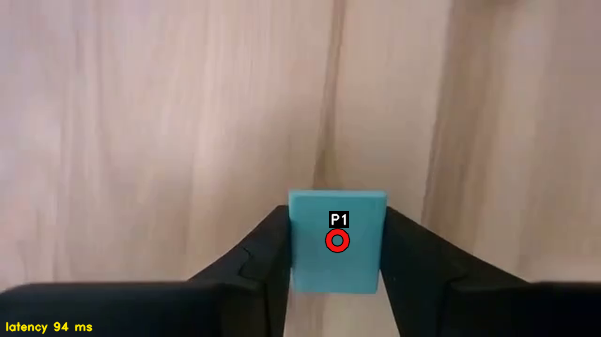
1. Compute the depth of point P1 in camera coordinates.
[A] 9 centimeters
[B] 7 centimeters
A
